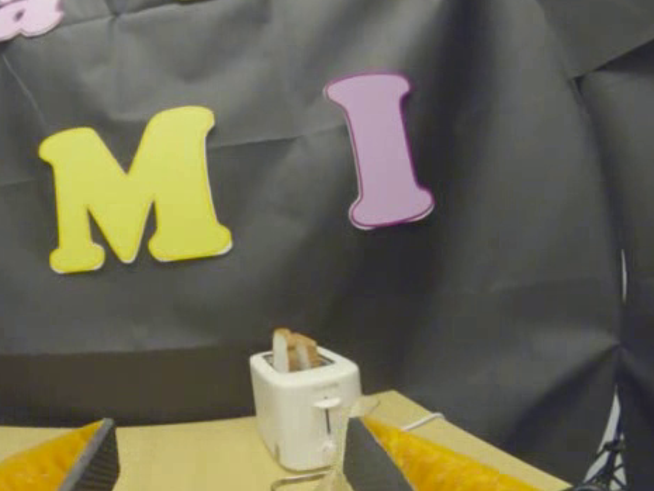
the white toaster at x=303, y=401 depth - 541 mm.
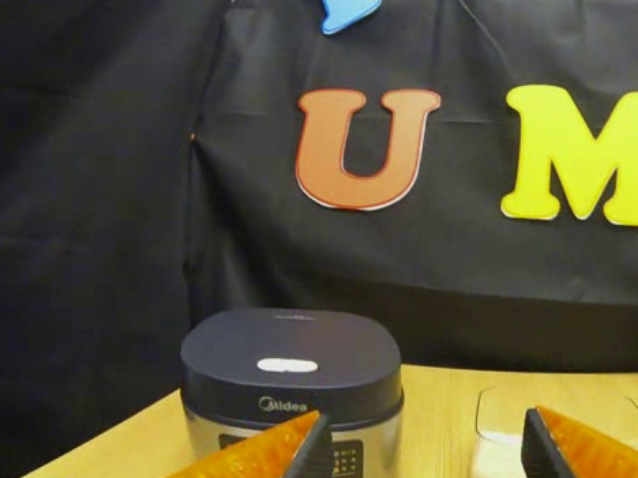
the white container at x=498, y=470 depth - 328 mm.
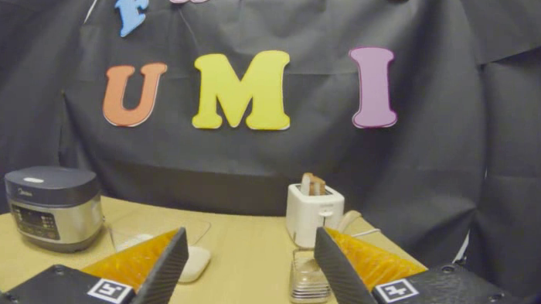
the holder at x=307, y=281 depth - 369 mm.
